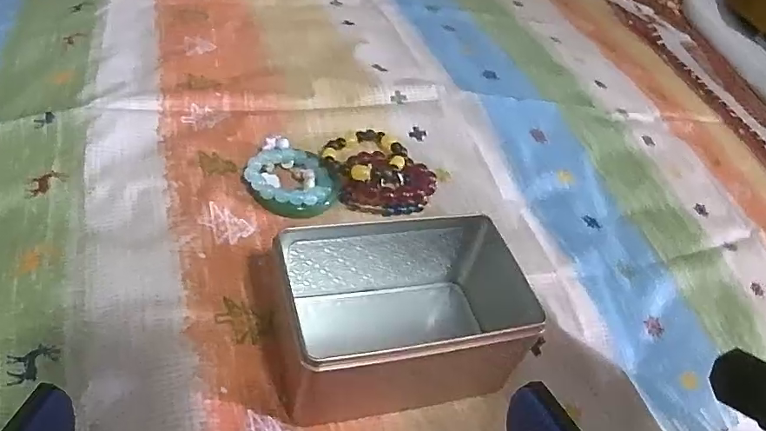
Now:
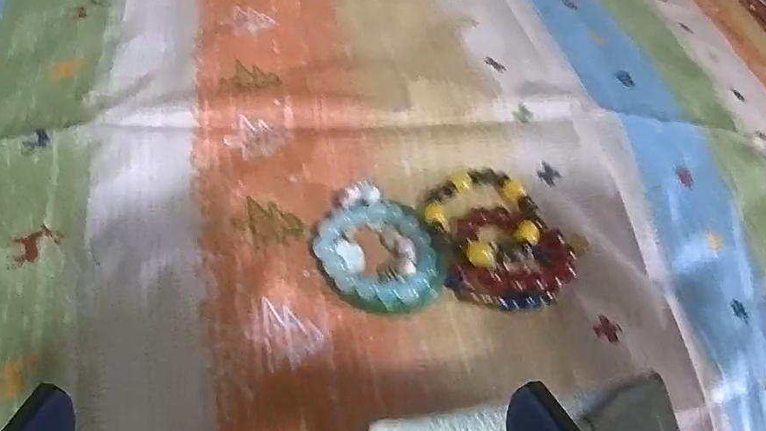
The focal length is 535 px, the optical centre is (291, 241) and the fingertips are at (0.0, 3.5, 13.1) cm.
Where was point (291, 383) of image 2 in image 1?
[231, 253]
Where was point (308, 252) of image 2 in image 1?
[241, 180]
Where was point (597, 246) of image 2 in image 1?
[458, 176]
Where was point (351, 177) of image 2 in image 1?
[269, 134]
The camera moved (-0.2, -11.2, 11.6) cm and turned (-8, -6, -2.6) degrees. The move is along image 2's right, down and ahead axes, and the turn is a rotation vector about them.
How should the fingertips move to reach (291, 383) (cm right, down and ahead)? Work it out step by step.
Same point in image 1: (231, 253)
Lens distortion: small
Without the rotation = (231, 253) rotated by (8, 6, 2.6) degrees = (288, 177)
Shift in y = 177 − 383 = -206 px
Pixels from centre = 177 − 241 = -64 px
Depth = (focal length × move down − pixels from centre × move ahead) ÷ shift = (535 × (-11.2) − (-64) × 11.6) ÷ (-206) = (-5992 − (-742.4)) ÷ (-206) = -5249.6 ÷ (-206) = 25.5 cm
Right of the camera = (x − centre x) × depth ÷ focal length = (291 − 291) × 25.5 ÷ 535 = 0.0 cm
Down from the camera = (y − centre y) × depth ÷ focal length = (383 − 241) × 25.5 ÷ 535 = 6.8 cm
Offset = (right, down, depth) − fingertips = (0.0, 6.8, 25.5) − (0.0, 3.5, 13.1) = (0.0, 3.3, 12.4) cm
Would closing now pinch that exact spot? no
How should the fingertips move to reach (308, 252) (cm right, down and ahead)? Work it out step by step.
Same point in image 1: (241, 180)
Lens distortion: small
Without the rotation = (241, 180) rotated by (8, 6, 2.6) degrees = (301, 102)
Shift in y = 102 − 252 = -150 px
Pixels from centre = 102 − 241 = -139 px
Depth = (focal length × move down − pixels from centre × move ahead) ÷ shift = (535 × (-11.2) − (-139) × 11.6) ÷ (-150) = (-5992 − (-1612.4)) ÷ (-150) = -4379.6 ÷ (-150) = 29.2 cm
Right of the camera = (x − centre x) × depth ÷ focal length = (308 − 291) × 29.2 ÷ 535 = 0.9 cm
Down from the camera = (y − centre y) × depth ÷ focal length = (252 − 241) × 29.2 ÷ 535 = 0.6 cm
Offset = (right, down, depth) − fingertips = (0.9, 0.6, 29.2) − (0.0, 3.5, 13.1) = (0.9, -2.9, 16.1) cm
Would closing now pinch that exact spot? no
